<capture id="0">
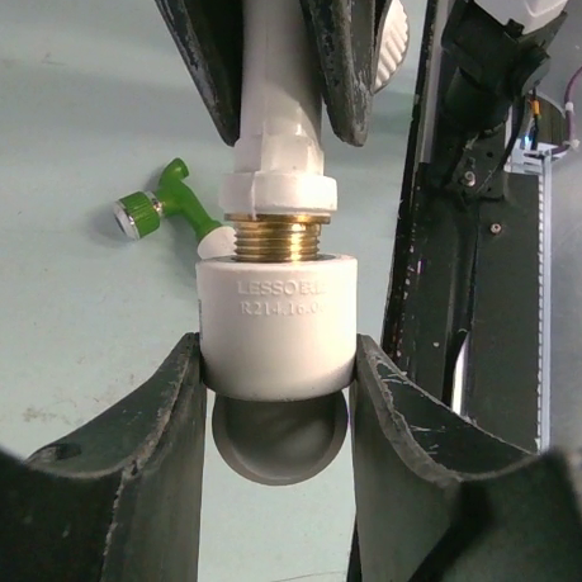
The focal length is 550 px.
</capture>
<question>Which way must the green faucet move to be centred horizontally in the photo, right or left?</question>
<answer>right</answer>
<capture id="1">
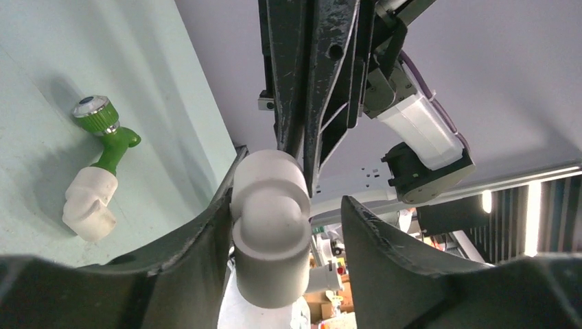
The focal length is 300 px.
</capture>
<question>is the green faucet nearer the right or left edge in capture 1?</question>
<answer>left</answer>
